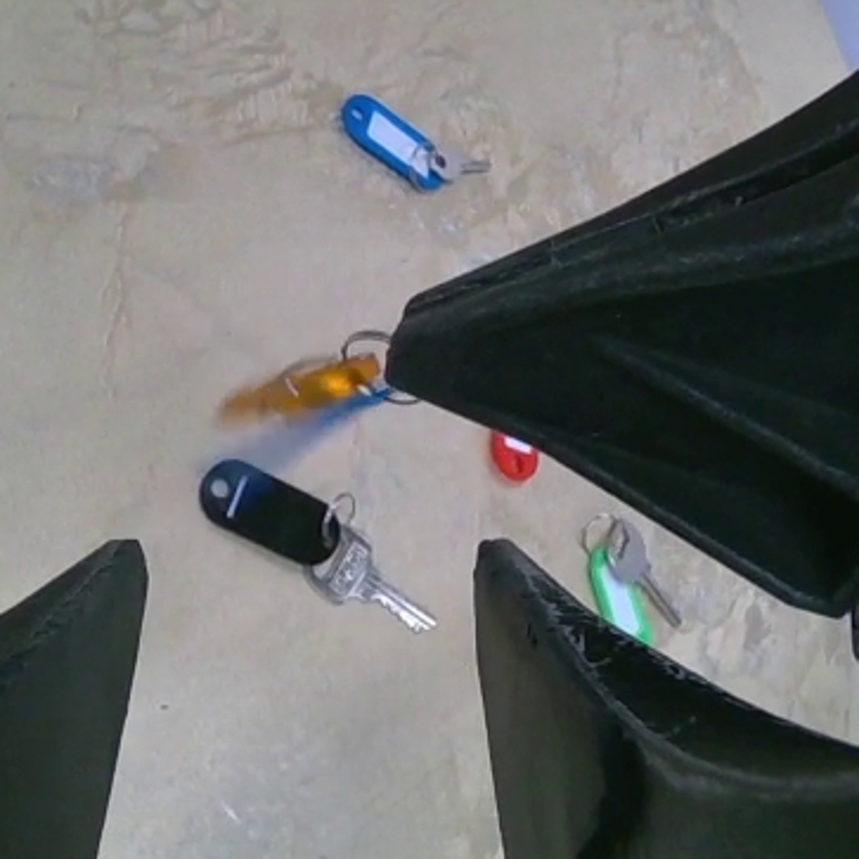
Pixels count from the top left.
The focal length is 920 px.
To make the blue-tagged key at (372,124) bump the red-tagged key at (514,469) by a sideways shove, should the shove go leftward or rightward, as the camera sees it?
rightward
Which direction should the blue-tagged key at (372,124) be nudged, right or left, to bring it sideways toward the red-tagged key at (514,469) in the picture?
right
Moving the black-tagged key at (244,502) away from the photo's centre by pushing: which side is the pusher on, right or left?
right
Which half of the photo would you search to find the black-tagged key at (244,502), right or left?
left
